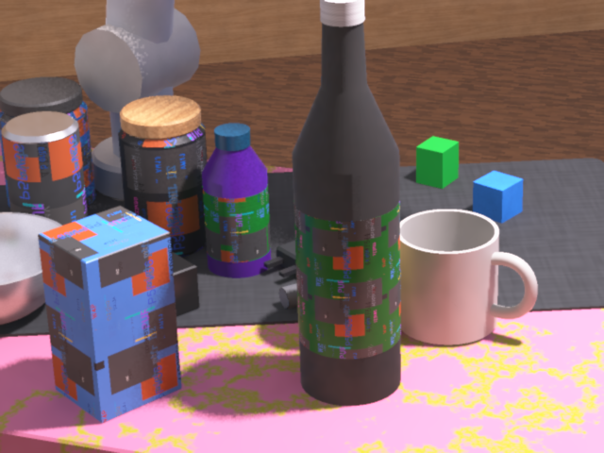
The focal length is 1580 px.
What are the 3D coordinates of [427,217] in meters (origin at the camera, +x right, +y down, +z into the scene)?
(0.100, -0.007, 1.272)

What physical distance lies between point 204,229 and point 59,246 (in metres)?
0.282

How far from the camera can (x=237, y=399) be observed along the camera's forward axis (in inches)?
46.40

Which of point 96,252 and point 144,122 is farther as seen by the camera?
point 144,122

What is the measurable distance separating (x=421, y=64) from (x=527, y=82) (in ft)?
1.025

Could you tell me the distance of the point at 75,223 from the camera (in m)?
1.157

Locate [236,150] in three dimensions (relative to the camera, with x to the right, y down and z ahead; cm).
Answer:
(-5.4, -6.3, 131.5)

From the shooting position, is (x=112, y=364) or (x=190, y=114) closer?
(x=112, y=364)

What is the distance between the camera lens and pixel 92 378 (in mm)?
1145

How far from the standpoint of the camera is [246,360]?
48.46 inches

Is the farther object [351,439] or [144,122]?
[144,122]

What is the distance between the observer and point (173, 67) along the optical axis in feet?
4.831

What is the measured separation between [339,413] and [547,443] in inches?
6.01

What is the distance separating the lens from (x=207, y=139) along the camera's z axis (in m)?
3.866

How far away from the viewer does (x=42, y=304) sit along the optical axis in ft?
4.331

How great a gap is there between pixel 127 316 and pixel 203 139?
10.60 inches

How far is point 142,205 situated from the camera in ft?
4.480
